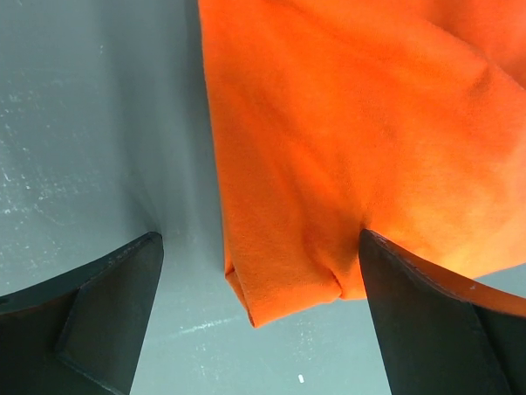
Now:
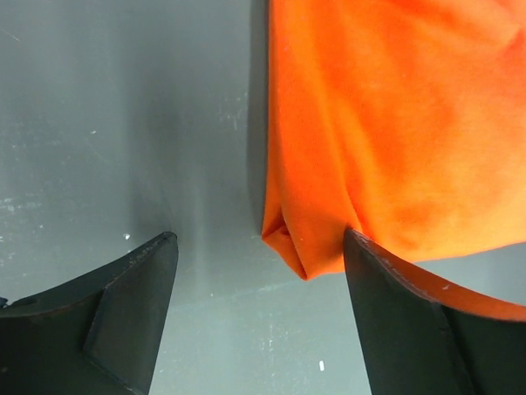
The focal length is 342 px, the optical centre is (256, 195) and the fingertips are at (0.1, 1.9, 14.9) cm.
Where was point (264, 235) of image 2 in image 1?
[226, 273]
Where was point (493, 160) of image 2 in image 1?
[461, 202]
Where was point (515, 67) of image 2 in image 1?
[482, 108]
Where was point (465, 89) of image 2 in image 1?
[426, 131]
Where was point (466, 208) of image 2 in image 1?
[434, 247]
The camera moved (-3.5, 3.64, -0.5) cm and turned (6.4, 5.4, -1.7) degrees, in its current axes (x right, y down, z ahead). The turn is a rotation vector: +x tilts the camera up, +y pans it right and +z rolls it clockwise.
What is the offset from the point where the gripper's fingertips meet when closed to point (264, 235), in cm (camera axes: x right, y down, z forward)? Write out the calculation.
Match in image 1: (226, 273)
Lens distortion: small
Corrected for the turn = (226, 273) rotated by (-6.4, -5.4, 1.7) degrees = (189, 314)
Disparity in y = 314 − 235 = 79 px
Pixels from centre = 314 − 195 = 119 px
Depth = (focal length × move down − pixels from centre × move ahead) ÷ disparity = (342 × 3.64 − 119 × (-0.5)) ÷ 79 = (1244.88 − (-59.5)) ÷ 79 = 1304.38 ÷ 79 = 16.5 cm
Right of the camera = (x − centre x) × depth ÷ focal length = (264 − 256) × 16.5 ÷ 342 = 0.4 cm
Down from the camera = (y − centre y) × depth ÷ focal length = (235 − 195) × 16.5 ÷ 342 = 1.9 cm
From the fingertips = (right, down, depth) − fingertips = (0.4, 1.9, 16.5) − (0.1, 1.9, 14.9) = (0.3, 0.0, 1.6) cm
If I closed now, would that point be between the fingertips? maybe
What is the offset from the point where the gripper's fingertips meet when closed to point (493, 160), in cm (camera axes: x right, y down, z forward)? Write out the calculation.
Match in image 1: (461, 202)
Lens distortion: small
Corrected for the turn = (461, 202) rotated by (-6.4, -5.4, 1.7) degrees = (420, 245)
Disparity in y = 245 − 160 = 85 px
Pixels from centre = 245 − 195 = 50 px
Depth = (focal length × move down − pixels from centre × move ahead) ÷ disparity = (342 × 3.64 − 50 × (-0.5)) ÷ 85 = (1244.88 − (-25)) ÷ 85 = 1269.88 ÷ 85 = 14.9 cm
Right of the camera = (x − centre x) × depth ÷ focal length = (493 − 256) × 14.9 ÷ 342 = 10.3 cm
Down from the camera = (y − centre y) × depth ÷ focal length = (160 − 195) × 14.9 ÷ 342 = -1.5 cm
From the fingertips = (right, down, depth) − fingertips = (10.3, -1.5, 14.9) − (0.1, 1.9, 14.9) = (10.2, -3.4, 0.0) cm
If I closed now, would that point be between the fingertips? no
